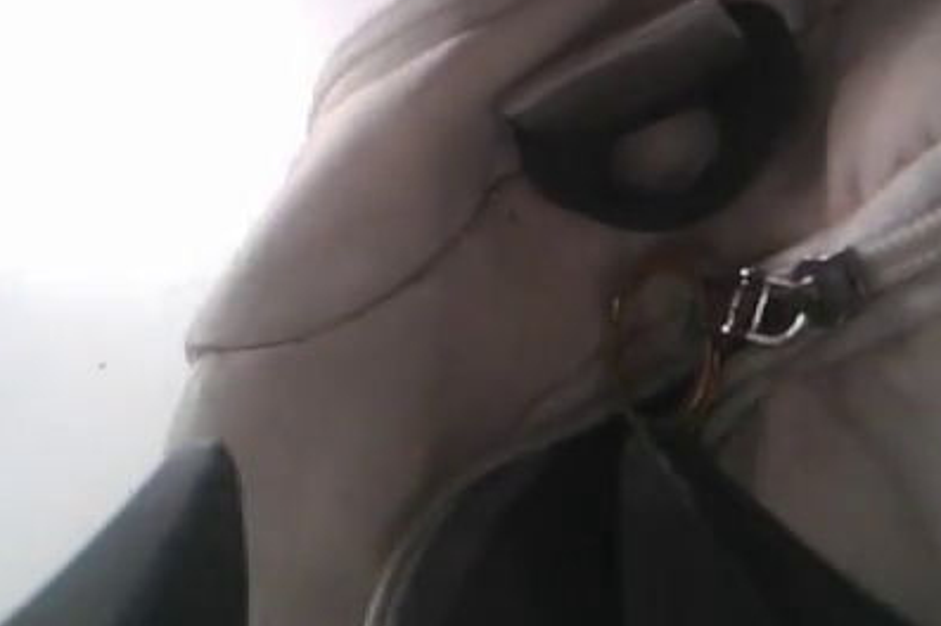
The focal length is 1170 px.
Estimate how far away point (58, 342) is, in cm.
47.5
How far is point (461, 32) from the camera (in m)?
0.180
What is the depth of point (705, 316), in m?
0.175
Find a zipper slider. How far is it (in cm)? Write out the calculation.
Pixel: (776, 307)
Edge pixels: (726, 315), (866, 289)
Apparent size = sqrt((866 - 726)^2 + (315 - 289)^2) = 142 px
True size: about 1.9 cm
Distance from the camera = focal length * true size / apparent size = 1170 * 1.9 / 142 = 15.7 cm
